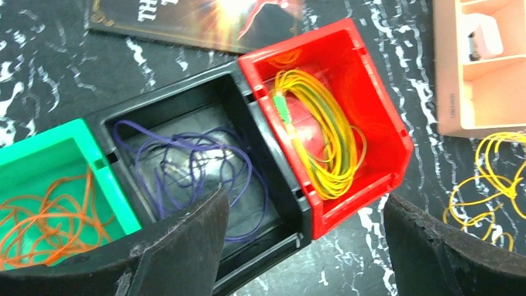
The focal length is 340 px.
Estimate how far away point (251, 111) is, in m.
0.275
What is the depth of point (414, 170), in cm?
42.1
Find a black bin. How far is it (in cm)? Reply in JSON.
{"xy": [172, 100], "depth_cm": 26.7}
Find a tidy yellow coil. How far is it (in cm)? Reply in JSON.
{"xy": [329, 140], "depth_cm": 37.5}
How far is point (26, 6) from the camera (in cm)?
29.5
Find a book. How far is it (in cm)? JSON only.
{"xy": [195, 3], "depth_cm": 33.8}
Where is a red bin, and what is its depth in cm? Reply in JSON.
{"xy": [373, 100], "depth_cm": 33.1}
